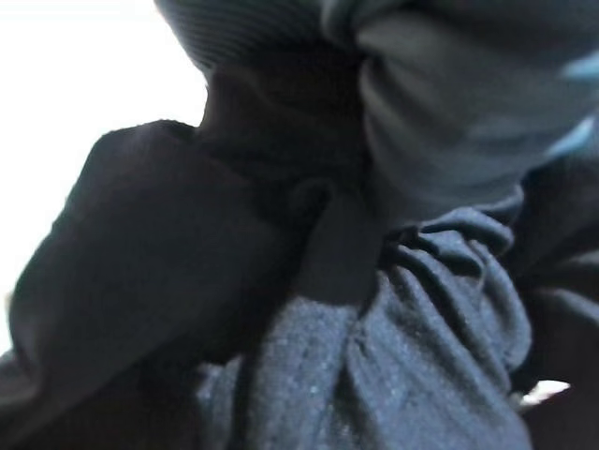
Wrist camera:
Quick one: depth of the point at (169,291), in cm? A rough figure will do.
7 centimetres
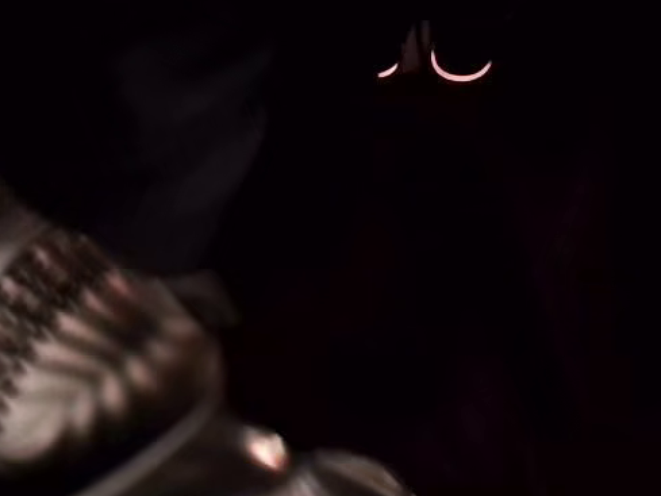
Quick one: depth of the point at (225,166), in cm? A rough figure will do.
10 centimetres
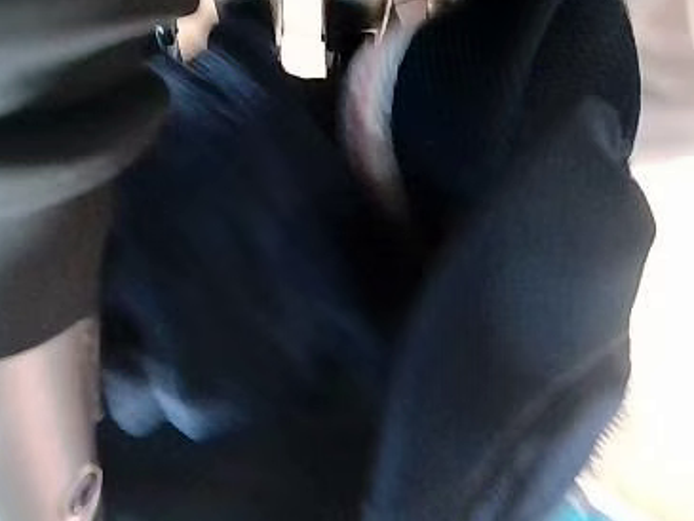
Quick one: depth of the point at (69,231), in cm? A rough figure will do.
7 centimetres
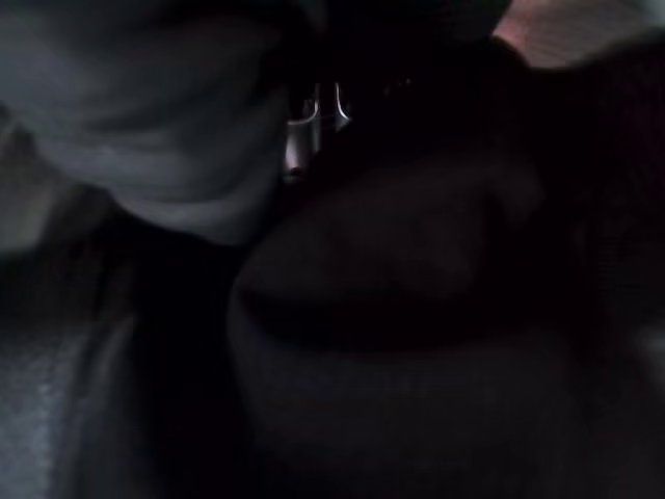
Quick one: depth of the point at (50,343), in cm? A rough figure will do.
9 centimetres
